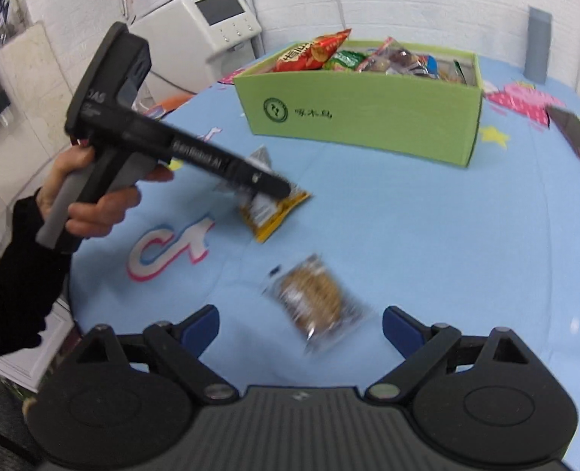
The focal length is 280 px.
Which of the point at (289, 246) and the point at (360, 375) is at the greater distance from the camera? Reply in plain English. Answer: It would be the point at (289, 246).
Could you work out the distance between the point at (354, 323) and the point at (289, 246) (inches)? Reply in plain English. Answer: Best guess: 3.4in.
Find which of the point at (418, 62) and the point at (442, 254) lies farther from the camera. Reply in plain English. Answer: It would be the point at (418, 62).
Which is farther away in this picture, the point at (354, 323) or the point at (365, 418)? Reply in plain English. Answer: The more distant is the point at (354, 323).
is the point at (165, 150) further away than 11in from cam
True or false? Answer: false
